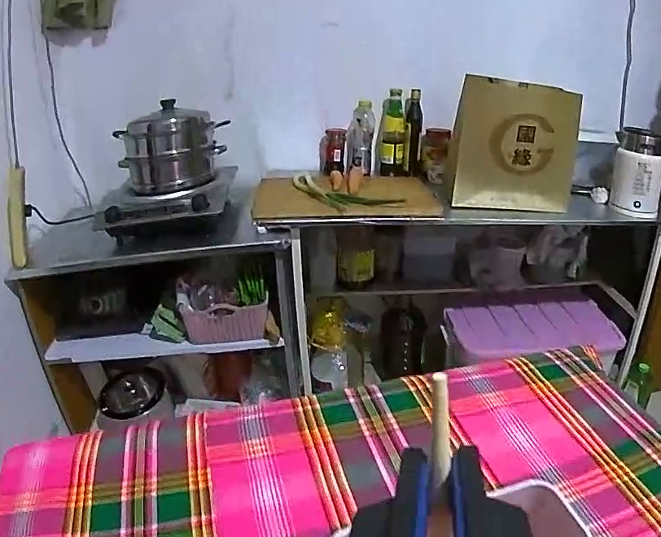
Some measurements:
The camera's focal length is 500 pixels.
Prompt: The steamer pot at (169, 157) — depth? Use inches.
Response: About 46.2in

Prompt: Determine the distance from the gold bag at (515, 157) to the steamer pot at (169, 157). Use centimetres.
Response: About 82.5cm

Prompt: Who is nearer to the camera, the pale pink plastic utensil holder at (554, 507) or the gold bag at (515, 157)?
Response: The pale pink plastic utensil holder

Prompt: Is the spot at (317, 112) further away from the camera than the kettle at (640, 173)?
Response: Yes

